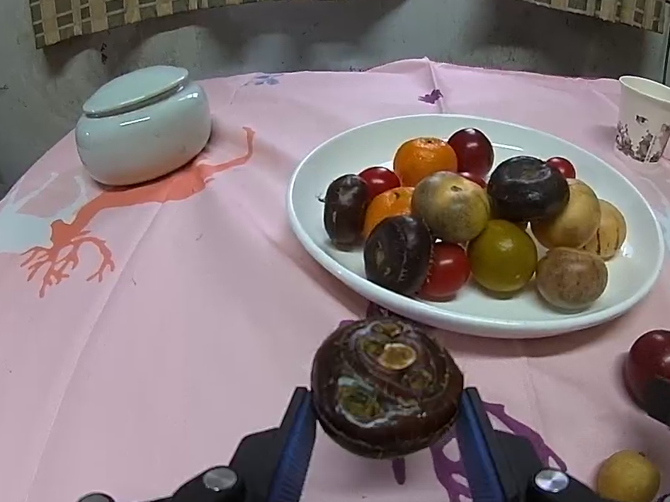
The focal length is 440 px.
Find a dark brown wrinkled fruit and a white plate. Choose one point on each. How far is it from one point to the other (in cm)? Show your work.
Dark brown wrinkled fruit: at (385, 395), depth ≈ 10.7 cm
White plate: at (640, 290), depth ≈ 20.4 cm
Difference in the image plane ≈ 13.9 cm
Depth difference = 20.4 - 10.7 = 9.7 cm
Total distance = sqrt(difference in the image plane^2 + depth difference^2) = sqrt(13.9^2 + 9.7^2) = 16.9 cm
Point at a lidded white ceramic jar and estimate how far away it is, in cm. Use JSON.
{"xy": [144, 126], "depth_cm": 31.2}
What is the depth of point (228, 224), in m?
0.29
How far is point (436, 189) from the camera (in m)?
0.21
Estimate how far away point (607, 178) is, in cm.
31.0
